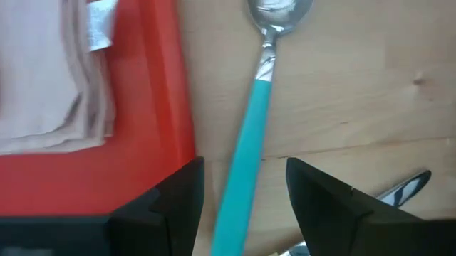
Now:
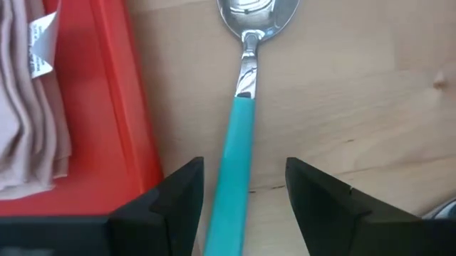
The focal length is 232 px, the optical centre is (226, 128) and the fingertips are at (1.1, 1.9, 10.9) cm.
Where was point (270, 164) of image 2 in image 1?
[280, 137]
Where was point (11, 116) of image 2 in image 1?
[71, 83]
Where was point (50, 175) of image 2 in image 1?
[102, 133]
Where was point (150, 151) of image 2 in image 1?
[188, 123]
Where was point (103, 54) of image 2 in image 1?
[147, 34]
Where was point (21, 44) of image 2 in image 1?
[82, 22]
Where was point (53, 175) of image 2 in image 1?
[104, 133]
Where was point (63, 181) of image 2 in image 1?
[110, 139]
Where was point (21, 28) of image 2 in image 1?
[82, 9]
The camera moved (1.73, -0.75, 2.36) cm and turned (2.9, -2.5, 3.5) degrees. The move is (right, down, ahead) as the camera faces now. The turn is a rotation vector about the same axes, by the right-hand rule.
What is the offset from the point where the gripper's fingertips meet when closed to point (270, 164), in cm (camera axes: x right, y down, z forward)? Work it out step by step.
Same point in image 1: (280, 137)
Lens distortion: small
With the camera's turn undone = (280, 137) rotated by (-2.9, 2.5, -3.5) degrees = (292, 145)
Parallax in x = 292 − 270 = 22 px
Pixels from centre = 292 − 226 = 66 px
Depth = (focal length × move right − pixels from centre × move ahead) / parallax = (232 × 1.73 − 66 × 2.36) / 22 = (401.36 − 155.76) / 22 = 245.6 / 22 = 11.2 cm
Right of the camera = (x − centre x) × depth / focal length = (270 − 226) × 11.2 / 232 = 2.1 cm
Down from the camera = (y − centre y) × depth / focal length = (164 − 128) × 11.2 / 232 = 1.7 cm
Offset = (right, down, depth) − fingertips = (2.1, 1.7, 11.2) − (1.1, 1.9, 10.9) = (1.0, -0.2, 0.3) cm
Is that point where the fingertips would close? yes
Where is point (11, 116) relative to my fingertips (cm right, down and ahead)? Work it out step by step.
Same point in image 1: (71, 83)
Lens distortion: small
With the camera's turn undone = (71, 83) rotated by (-2.9, 2.5, -3.5) degrees = (84, 105)
Parallax in x = 84 − 11 = 73 px
Pixels from centre = 84 − 226 = -142 px
Depth = (focal length × move right − pixels from centre × move ahead) / parallax = (232 × 1.73 − (-142) × 2.36) / 73 = (401.36 − (-335.12)) / 73 = 736.48 / 73 = 10.1 cm
Right of the camera = (x − centre x) × depth / focal length = (11 − 226) × 10.1 / 232 = -9.4 cm
Down from the camera = (y − centre y) × depth / focal length = (116 − 128) × 10.1 / 232 = -0.5 cm
Offset = (right, down, depth) − fingertips = (-9.4, -0.5, 10.1) − (1.1, 1.9, 10.9) = (-10.5, -2.4, -0.8) cm
Is that point where the fingertips would close? no
